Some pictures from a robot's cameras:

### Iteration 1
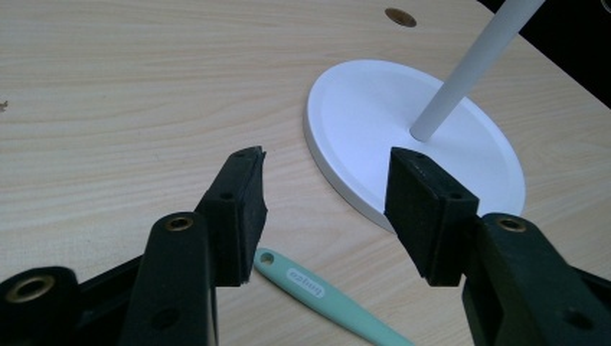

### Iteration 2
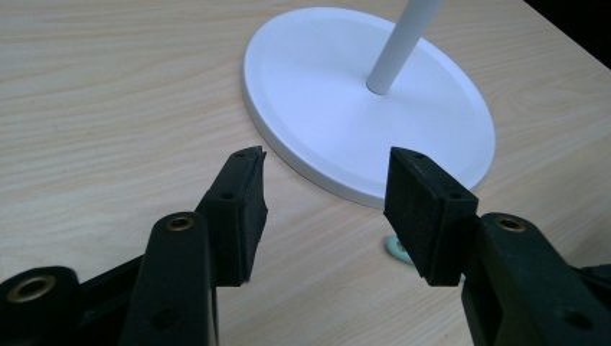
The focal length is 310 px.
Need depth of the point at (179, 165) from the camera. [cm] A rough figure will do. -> approximately 18 cm
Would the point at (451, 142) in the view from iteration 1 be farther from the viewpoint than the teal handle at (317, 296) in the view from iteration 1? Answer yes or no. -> yes
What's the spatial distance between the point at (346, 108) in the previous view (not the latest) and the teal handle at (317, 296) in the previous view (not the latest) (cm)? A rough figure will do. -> approximately 16 cm
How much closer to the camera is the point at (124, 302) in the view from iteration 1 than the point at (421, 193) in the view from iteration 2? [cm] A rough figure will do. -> 2 cm
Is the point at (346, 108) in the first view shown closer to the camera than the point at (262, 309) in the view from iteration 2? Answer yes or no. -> no
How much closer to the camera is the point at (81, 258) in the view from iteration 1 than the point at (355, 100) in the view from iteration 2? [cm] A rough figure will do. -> 7 cm
